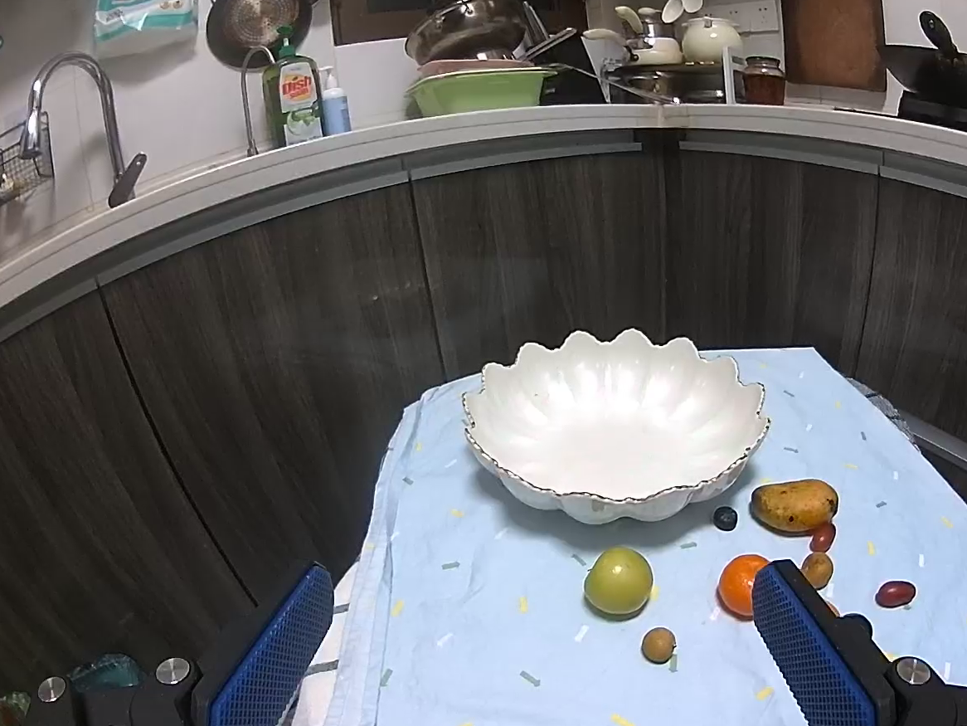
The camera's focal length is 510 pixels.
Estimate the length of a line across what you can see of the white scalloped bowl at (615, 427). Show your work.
Real size: about 27.5 cm
Edge pixels: (466, 421), (762, 411)
Size in pixels = sqrt((762 - 466)^2 + (421 - 411)^2) = 296 px
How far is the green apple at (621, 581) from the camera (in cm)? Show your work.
Real size: about 5.1 cm
Edge pixels: (597, 615), (641, 554)
Size in pixels = sqrt((641 - 597)^2 + (615 - 554)^2) = 75 px
Depth = focal length * real size / size in pixels = 510 * 5.1 / 75 = 34.7 cm
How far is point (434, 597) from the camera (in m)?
0.364
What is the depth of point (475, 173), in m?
0.601
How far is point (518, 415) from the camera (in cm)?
52.6
